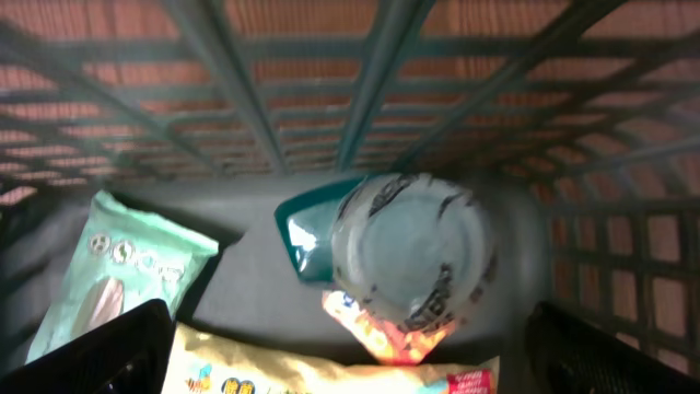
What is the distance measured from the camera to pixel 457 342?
251 mm

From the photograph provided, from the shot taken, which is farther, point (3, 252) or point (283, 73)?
point (3, 252)

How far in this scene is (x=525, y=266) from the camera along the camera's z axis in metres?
0.260

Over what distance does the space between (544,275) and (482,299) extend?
1.89 inches

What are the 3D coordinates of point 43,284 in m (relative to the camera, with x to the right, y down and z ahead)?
(-0.196, 0.054, 0.222)

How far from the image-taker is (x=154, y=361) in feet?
0.288

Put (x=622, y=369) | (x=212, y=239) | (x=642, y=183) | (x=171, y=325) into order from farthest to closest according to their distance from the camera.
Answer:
(x=212, y=239)
(x=642, y=183)
(x=171, y=325)
(x=622, y=369)

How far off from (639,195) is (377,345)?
0.565 ft

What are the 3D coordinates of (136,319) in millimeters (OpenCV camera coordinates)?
(-50, 28, 82)

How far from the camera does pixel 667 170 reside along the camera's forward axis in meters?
0.168

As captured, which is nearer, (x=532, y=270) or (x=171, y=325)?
(x=171, y=325)

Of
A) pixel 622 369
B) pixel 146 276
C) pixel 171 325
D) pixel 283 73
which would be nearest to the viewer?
pixel 622 369

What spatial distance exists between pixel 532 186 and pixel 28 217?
0.337 m

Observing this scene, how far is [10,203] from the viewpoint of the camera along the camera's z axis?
21.2 centimetres

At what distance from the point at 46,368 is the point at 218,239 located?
0.180m

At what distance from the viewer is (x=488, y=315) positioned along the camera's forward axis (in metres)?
0.255

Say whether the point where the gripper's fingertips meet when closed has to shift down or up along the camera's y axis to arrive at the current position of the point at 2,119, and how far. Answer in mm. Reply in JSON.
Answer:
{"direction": "up", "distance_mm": 63}

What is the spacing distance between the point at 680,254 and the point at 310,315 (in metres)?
0.208

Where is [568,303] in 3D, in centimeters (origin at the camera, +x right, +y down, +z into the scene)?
(14.9, 7.3, 24.3)

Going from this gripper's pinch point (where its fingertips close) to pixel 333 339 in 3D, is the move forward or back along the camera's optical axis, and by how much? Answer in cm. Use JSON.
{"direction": "forward", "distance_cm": 14.7}

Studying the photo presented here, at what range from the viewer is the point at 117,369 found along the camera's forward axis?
0.075 metres

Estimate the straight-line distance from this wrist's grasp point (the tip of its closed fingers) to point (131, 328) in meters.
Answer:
0.052

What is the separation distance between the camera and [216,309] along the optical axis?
23.6 cm

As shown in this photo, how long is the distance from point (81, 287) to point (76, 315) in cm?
1.6

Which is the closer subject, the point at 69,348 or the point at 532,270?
the point at 69,348

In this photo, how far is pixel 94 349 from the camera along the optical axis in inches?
2.73

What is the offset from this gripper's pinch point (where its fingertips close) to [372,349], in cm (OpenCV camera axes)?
(1.4, 6.6, 13.7)
